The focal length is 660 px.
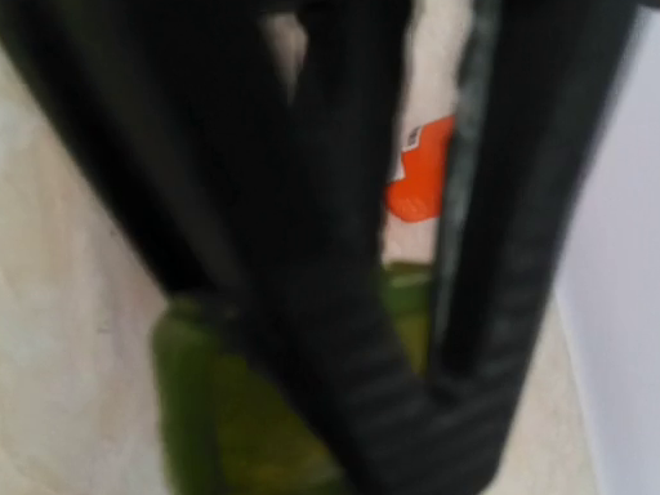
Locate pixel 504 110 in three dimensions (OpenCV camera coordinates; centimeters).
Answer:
(1.8, -1.4, 6.4)

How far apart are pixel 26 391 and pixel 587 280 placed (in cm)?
48.1

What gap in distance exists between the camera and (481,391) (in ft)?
0.216

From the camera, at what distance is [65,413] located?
21.1 cm

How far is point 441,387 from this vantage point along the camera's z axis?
0.066 metres

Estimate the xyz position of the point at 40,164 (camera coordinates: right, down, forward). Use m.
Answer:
(-0.103, -0.029, 0.223)

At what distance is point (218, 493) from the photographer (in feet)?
0.208

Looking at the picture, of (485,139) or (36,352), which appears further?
(36,352)

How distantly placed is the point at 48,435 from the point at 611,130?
0.487m

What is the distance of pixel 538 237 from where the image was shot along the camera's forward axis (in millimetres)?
65

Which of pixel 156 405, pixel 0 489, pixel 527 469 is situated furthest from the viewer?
pixel 527 469

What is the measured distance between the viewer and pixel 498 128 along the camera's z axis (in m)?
0.065

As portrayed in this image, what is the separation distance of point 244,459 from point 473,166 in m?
0.038

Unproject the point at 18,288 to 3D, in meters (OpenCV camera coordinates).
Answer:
(-0.104, 0.014, 0.208)

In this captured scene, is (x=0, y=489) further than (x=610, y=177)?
No

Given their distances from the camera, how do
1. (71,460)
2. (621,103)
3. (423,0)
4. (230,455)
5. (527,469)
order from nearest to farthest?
(230,455) → (71,460) → (527,469) → (423,0) → (621,103)

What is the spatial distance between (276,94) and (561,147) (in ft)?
0.111

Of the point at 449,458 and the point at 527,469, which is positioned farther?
the point at 527,469

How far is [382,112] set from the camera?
10.0 centimetres

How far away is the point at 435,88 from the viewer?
45.3cm

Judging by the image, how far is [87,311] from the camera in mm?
226

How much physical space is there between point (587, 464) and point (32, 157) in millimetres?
489
